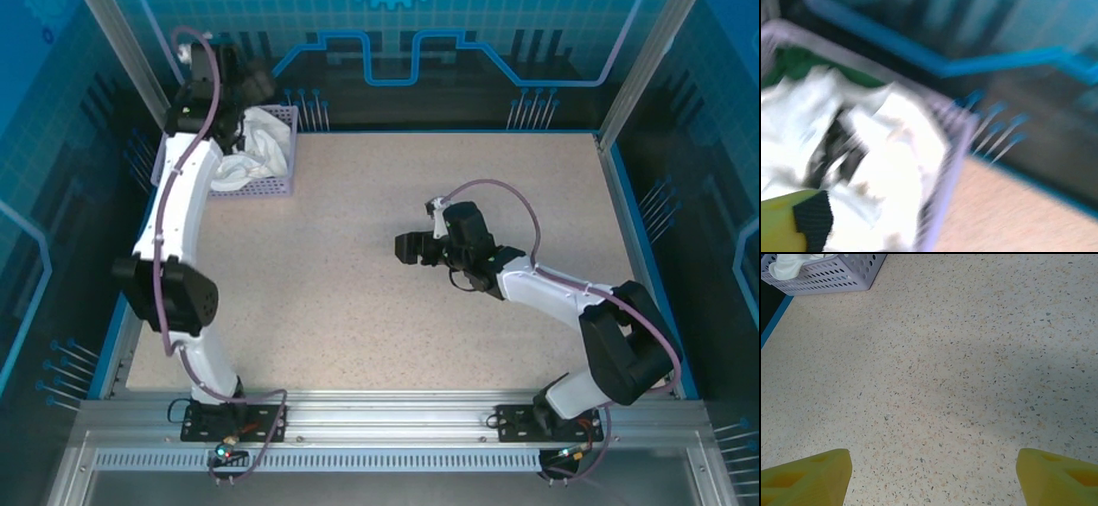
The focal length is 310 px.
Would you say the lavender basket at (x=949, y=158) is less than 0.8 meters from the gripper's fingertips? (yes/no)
yes
